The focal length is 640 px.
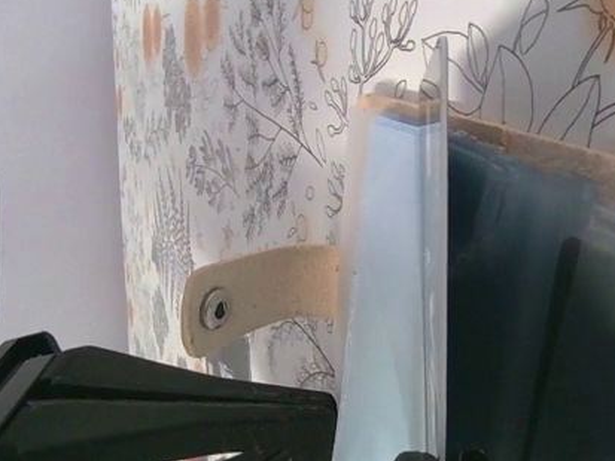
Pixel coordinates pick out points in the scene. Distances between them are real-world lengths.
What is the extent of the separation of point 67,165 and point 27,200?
0.050 m

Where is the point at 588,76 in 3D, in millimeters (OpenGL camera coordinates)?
(42, 23, -91)

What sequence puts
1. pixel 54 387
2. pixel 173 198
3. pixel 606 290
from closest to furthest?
pixel 606 290 → pixel 54 387 → pixel 173 198

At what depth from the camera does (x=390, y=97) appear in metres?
0.149

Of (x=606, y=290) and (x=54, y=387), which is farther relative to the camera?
(x=54, y=387)

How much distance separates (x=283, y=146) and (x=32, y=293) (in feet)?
1.855

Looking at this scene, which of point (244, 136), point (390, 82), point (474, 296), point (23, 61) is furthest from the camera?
point (23, 61)

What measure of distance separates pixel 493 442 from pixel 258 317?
78mm

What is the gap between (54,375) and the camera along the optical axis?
0.187 m

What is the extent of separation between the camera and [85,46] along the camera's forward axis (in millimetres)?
688

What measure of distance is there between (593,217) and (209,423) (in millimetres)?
118

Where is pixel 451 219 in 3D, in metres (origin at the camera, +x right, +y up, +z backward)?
(0.026, 0.002, -0.113)

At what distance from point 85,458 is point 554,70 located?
0.136 m

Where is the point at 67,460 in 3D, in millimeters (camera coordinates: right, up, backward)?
(-54, -54, -160)

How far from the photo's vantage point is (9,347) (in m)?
0.220

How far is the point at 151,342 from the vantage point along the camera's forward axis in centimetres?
55.4

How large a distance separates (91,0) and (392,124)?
621mm

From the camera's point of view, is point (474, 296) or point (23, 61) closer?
point (474, 296)

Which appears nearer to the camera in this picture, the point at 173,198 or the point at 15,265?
the point at 173,198

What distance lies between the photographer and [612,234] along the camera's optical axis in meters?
0.081

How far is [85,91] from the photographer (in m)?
0.695

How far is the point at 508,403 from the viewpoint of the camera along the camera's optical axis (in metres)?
0.101

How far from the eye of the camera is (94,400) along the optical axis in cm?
17.3
